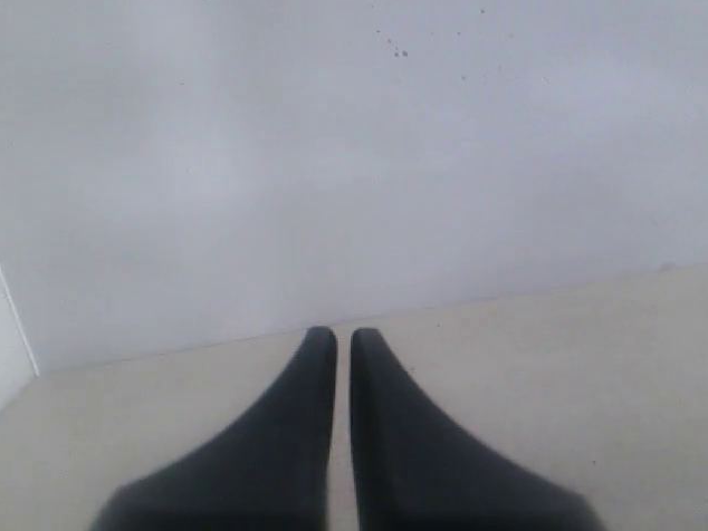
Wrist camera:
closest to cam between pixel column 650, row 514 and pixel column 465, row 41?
pixel column 650, row 514
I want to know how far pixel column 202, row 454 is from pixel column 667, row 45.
approximately 26.7 in
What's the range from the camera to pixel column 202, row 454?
approximately 2.6 in
